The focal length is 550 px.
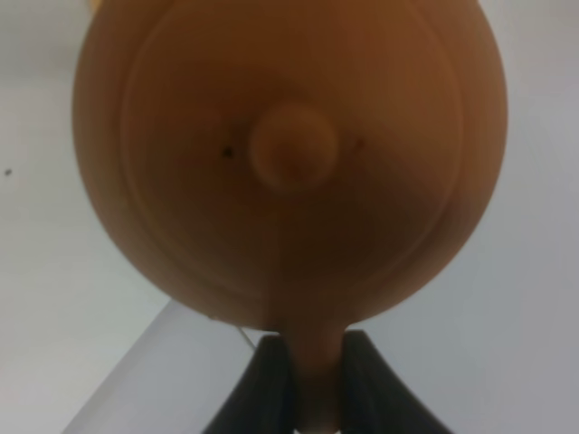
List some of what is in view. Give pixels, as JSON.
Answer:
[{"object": "brown teapot", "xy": [289, 163]}]

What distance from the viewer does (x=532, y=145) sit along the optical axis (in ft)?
1.221

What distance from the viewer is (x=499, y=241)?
16.18 inches

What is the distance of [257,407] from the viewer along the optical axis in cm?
8.7

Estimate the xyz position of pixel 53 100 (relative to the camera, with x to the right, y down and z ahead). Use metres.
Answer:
(-0.086, -0.042, 0.202)

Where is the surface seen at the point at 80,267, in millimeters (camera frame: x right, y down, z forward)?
(-117, 28, 309)

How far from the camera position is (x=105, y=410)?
1.721 feet

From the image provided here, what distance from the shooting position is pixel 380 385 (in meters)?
0.091

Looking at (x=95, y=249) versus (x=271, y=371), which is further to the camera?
(x=95, y=249)

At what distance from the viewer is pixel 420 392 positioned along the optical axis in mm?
484

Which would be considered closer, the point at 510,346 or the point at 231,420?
the point at 231,420

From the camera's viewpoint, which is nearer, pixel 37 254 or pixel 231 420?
pixel 231 420

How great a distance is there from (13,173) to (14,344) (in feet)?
0.511

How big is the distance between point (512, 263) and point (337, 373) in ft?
1.098

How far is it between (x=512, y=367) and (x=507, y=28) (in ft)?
0.817

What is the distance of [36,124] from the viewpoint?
0.205m

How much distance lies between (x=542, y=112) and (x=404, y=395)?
12.75 inches

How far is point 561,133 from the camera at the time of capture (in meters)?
0.360
